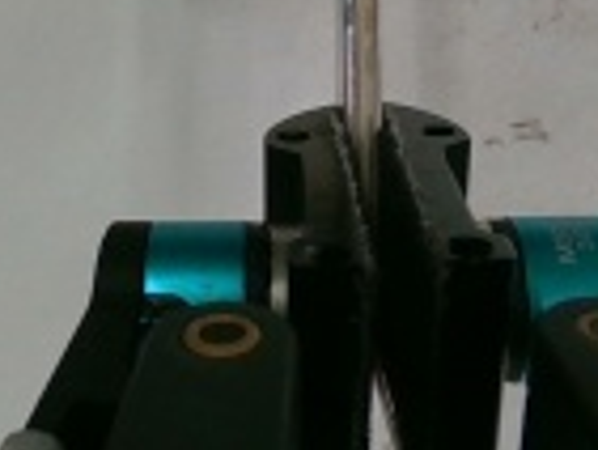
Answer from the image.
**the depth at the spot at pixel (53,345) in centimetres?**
21.1

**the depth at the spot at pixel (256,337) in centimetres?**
6.4

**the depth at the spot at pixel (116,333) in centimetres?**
7.0

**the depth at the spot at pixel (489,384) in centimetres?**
7.5

